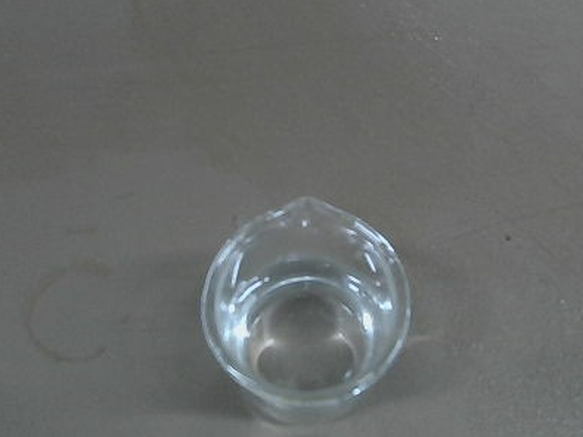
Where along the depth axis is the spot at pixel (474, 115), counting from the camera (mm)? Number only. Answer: 256
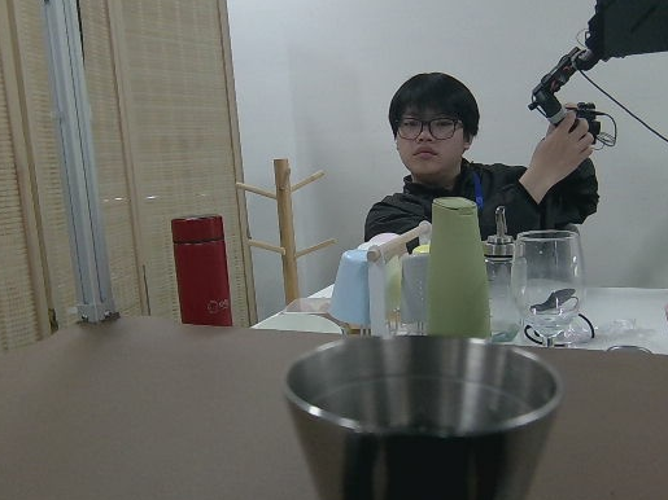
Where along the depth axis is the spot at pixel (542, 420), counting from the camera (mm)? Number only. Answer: 199
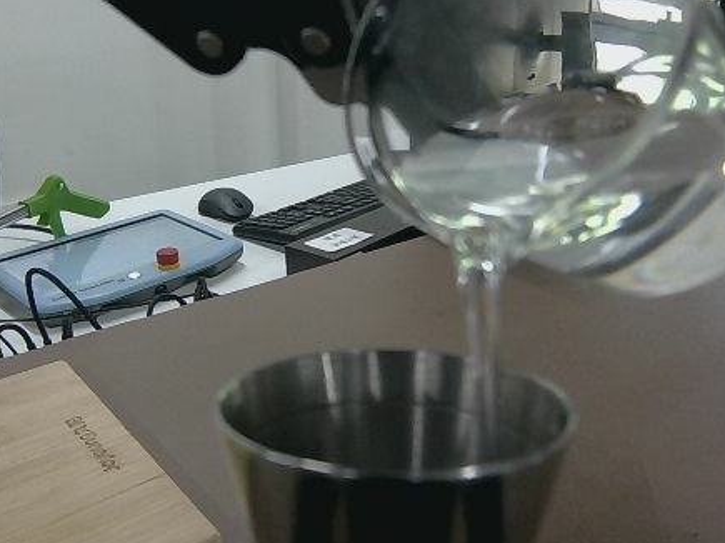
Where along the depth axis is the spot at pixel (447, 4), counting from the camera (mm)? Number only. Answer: 117
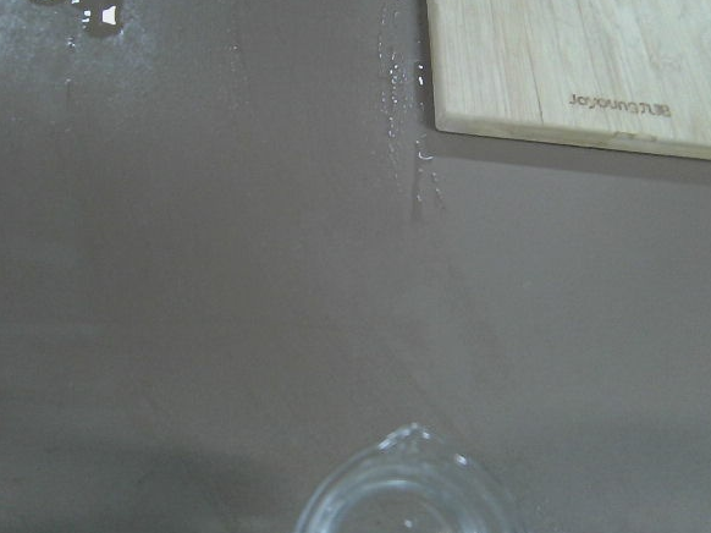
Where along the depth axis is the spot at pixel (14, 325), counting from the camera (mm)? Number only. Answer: 263
